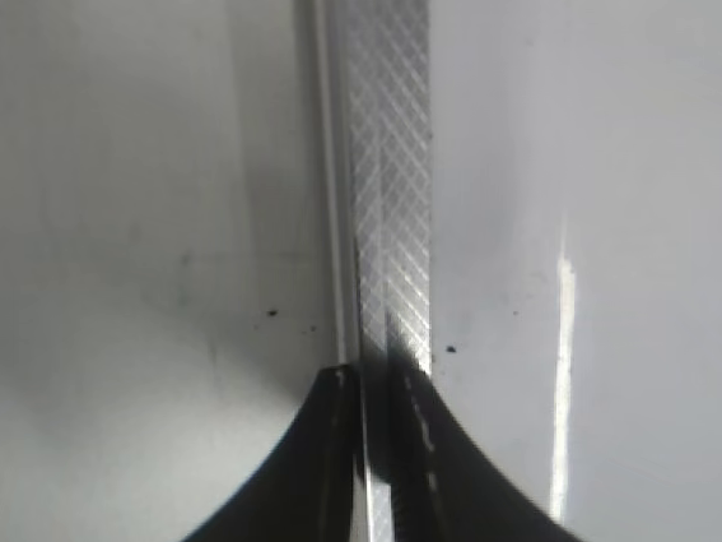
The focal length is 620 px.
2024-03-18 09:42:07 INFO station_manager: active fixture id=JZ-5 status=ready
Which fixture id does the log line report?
The log line reports fixture id JZ-5.
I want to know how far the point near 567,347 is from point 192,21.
95 mm
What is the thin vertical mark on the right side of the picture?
It is a bright whitish streak on the pale grey surface, possibly a reflection or a scratch.
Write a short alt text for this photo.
Dark gripper fingers close in on a crosshatched silvery strip between pale grey surfaces.
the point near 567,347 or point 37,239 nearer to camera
point 37,239
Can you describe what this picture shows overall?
This is a blurry close-up of pale grey surfaces with a strip running from top to bottom near the middle, part of it covered in a crisscross pattern. Dark gripper fingers reach in from the bottom edge and meet at the strip. A few small dark specks and a bright whitish streak are also visible.
